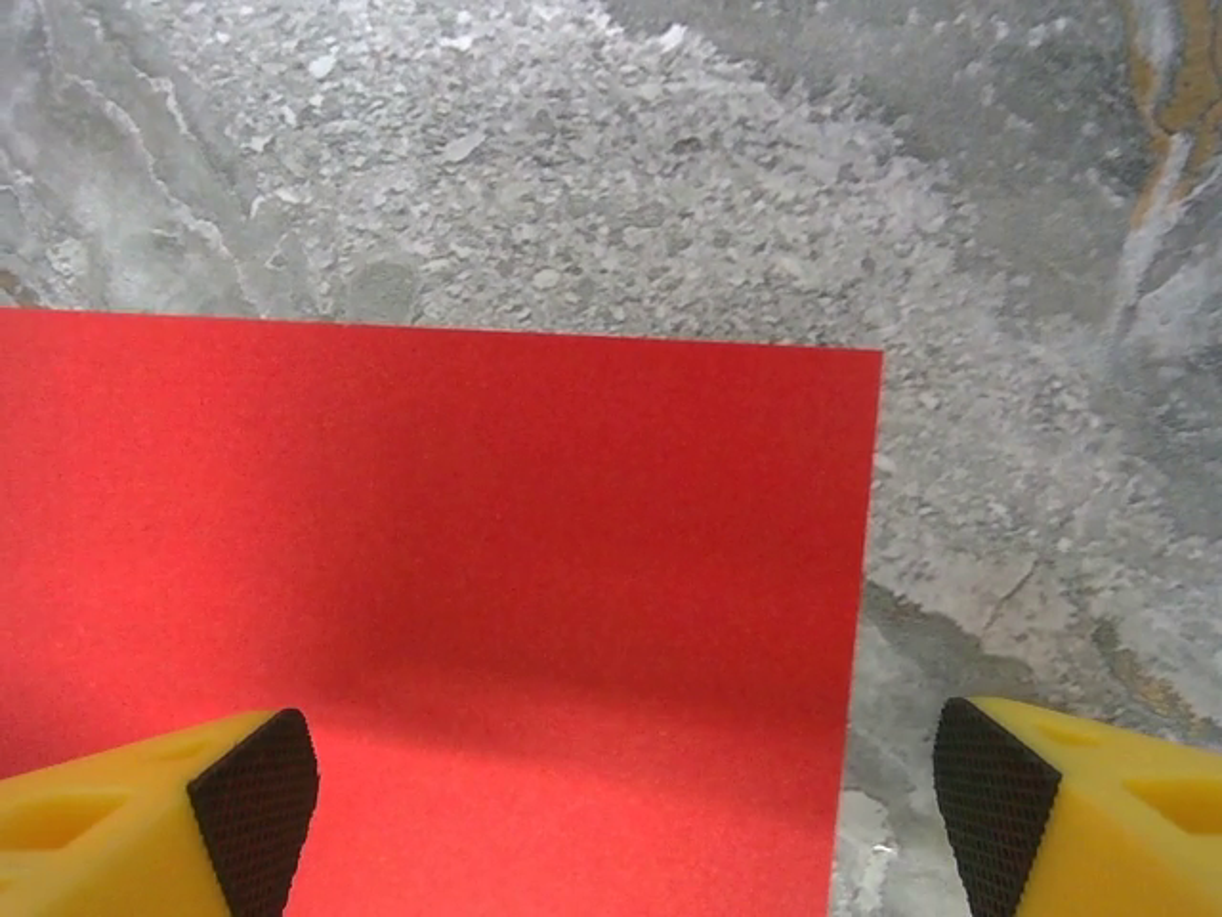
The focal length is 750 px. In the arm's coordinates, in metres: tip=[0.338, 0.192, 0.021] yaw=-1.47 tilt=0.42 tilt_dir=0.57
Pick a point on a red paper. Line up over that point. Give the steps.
Red paper: pixel (442, 535)
Where the gripper would land: (633, 714)
Error right in the picture ≈ -0.027 m
Error up in the picture ≈ 0.025 m
Picture right, in the arm's axes = (cos(yaw), sin(yaw)) = (cos(-1.47), sin(-1.47)) = (0.101, -0.995)
Picture up, in the arm's axes = (-sin(yaw), cos(yaw)) = (0.995, 0.101)
Move = error right × picture right + error up × picture up = -0.027 × (0.101, -0.995) + 0.025 × (0.995, 0.101) = (0.022, 0.029) m
New position = tip + move = (0.338, 0.192) + (0.022, 0.029) = (0.360, 0.221) m
Length of the move = √(0.022² + 0.029²) = 0.036 m
Lined up already (within 0.02 m)? 0.036 ≥ 0.02, so no
